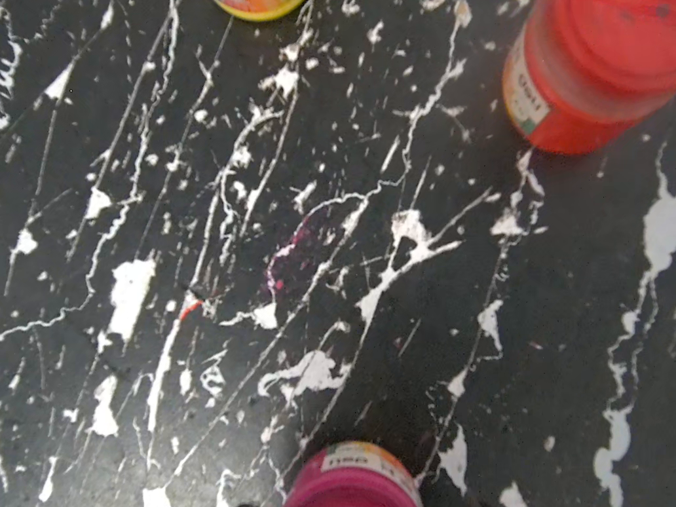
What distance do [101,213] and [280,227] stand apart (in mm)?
47

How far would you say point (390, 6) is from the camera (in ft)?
0.390

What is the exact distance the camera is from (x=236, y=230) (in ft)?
0.385

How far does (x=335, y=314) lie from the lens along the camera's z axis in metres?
0.113

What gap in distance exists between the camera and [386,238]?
0.113 metres

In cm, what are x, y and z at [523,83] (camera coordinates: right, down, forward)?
(4.2, -3.5, 9.8)

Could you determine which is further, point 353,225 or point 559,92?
point 353,225

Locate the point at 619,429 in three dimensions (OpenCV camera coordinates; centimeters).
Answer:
(7.1, 4.1, 10.4)

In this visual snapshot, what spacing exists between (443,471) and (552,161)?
3.11 inches

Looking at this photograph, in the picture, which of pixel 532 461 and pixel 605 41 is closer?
pixel 605 41

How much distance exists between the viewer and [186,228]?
11.9 centimetres

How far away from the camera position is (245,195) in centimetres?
11.8

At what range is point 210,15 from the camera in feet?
0.403

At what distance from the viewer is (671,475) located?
0.335 feet

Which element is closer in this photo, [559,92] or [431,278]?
[559,92]

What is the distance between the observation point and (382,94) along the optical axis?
117 millimetres

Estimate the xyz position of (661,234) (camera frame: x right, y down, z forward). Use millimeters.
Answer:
(83, -4, 108)

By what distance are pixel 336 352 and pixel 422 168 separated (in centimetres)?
4.9

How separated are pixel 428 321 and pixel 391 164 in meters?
0.039

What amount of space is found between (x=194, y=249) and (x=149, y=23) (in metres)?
0.058

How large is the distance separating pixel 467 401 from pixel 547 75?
2.85 inches
